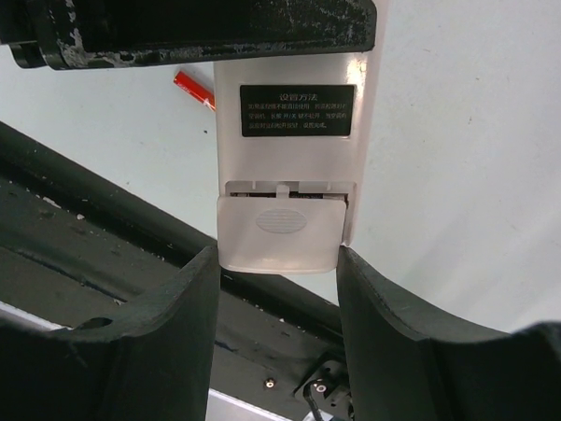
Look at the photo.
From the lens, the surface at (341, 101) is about 122 millimeters away.
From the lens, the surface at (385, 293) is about 94 millimeters away.
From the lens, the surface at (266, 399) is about 415 millimeters away.
